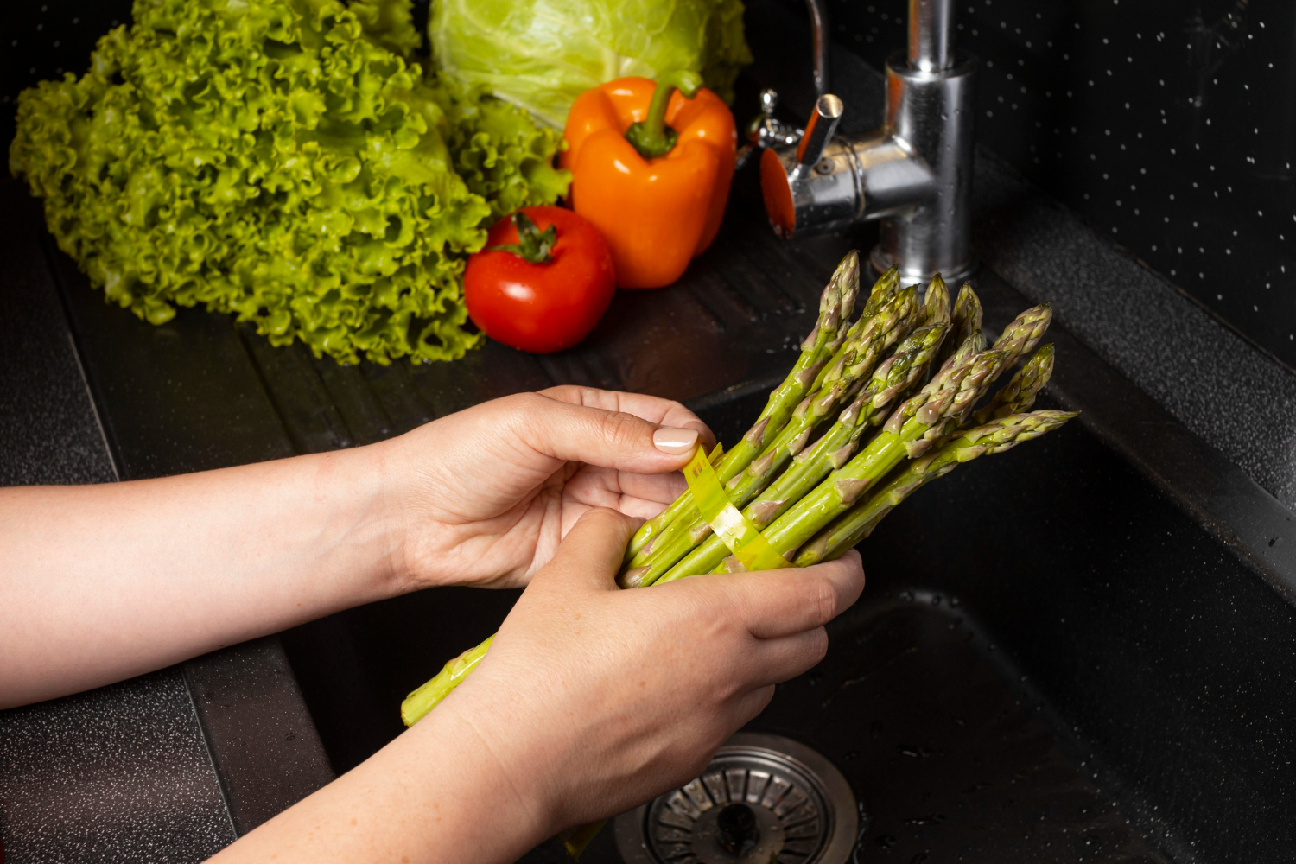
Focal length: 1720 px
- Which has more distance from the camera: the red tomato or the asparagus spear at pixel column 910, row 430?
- the red tomato
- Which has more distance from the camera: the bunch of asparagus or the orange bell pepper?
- the orange bell pepper
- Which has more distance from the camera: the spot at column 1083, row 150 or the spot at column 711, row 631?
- the spot at column 1083, row 150
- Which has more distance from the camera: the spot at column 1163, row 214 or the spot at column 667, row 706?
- the spot at column 1163, row 214
